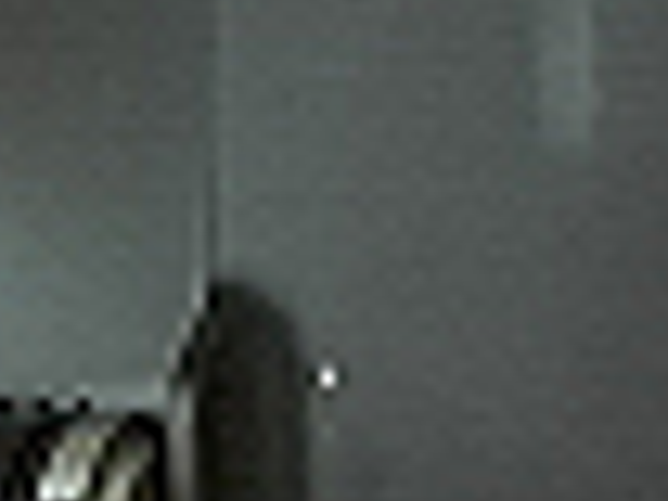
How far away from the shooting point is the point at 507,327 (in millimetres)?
407

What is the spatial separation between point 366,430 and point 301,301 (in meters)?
0.052

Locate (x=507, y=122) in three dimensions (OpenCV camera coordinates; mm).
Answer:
(59, -44, 425)

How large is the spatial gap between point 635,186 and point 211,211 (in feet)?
0.486

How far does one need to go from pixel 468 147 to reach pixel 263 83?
8.1 cm

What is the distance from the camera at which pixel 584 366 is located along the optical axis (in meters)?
0.402

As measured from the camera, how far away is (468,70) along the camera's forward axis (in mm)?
431

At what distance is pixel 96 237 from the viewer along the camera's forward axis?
1.627ft

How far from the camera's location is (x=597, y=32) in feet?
1.401

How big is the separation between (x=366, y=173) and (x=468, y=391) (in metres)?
0.087

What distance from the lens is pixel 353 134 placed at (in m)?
0.433

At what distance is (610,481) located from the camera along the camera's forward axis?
393mm

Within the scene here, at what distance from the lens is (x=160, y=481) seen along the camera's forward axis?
389 mm

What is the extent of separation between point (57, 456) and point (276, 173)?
13.7 centimetres

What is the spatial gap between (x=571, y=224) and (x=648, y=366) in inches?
2.11

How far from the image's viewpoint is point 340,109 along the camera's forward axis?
436 millimetres

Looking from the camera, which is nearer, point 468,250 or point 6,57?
point 468,250

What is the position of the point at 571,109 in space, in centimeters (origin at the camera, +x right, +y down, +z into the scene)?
(8.0, -4.8, 42.2)

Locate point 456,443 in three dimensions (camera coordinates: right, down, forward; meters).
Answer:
(0.040, 0.065, 0.398)
